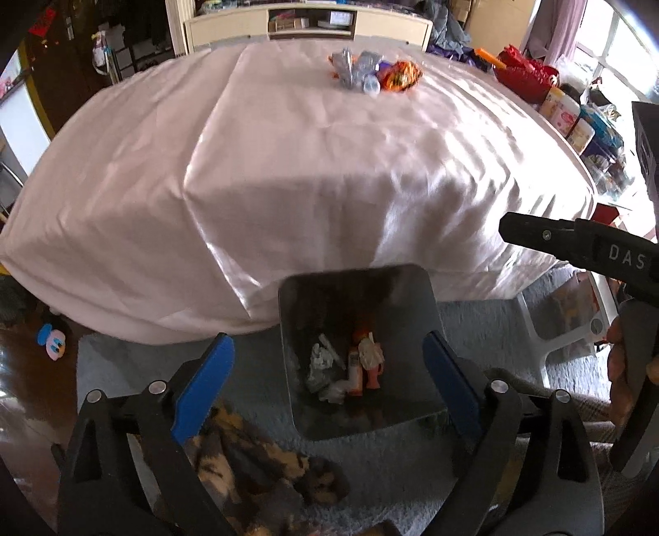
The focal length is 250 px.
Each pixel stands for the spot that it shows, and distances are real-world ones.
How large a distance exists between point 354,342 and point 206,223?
0.374m

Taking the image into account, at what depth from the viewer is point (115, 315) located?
254mm

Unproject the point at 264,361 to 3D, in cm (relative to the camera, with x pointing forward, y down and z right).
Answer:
(45.4, 18.5, -12.8)

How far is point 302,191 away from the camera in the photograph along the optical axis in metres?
0.183

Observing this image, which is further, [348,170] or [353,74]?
[353,74]

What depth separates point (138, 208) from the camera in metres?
0.156

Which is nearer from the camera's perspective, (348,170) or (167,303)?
(348,170)

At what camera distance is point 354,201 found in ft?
0.653

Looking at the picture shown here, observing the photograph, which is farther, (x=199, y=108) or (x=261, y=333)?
(x=261, y=333)

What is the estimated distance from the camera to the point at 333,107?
0.733 ft

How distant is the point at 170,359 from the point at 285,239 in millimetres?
420

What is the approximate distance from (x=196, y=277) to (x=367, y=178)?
19.3 cm

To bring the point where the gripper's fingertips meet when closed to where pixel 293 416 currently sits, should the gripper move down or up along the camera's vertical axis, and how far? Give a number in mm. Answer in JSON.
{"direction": "down", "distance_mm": 121}

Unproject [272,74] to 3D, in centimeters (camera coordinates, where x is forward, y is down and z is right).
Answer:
(27.0, -26.4, -8.1)

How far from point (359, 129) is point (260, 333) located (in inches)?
16.06

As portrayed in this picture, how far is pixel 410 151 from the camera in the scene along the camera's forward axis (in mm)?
196

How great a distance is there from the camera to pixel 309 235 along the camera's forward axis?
0.751 ft

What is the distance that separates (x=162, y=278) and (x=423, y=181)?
0.269 meters

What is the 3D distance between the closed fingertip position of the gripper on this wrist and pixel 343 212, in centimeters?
11.2

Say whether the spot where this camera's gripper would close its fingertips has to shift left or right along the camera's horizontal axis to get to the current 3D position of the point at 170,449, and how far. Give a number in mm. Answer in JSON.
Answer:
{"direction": "left", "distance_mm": 39}

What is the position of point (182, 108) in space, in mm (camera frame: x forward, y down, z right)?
(218, -184, -174)

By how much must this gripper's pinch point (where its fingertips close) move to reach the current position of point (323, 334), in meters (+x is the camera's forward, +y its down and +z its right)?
(0.355, 0.100, -0.014)

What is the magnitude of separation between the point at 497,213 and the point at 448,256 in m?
0.088

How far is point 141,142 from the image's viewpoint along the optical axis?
18.7 centimetres

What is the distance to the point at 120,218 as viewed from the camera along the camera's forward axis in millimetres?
155

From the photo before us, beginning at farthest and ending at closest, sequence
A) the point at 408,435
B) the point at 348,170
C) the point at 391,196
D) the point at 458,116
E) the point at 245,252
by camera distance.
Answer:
the point at 408,435 → the point at 458,116 → the point at 245,252 → the point at 391,196 → the point at 348,170

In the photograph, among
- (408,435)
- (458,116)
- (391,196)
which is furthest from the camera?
(408,435)
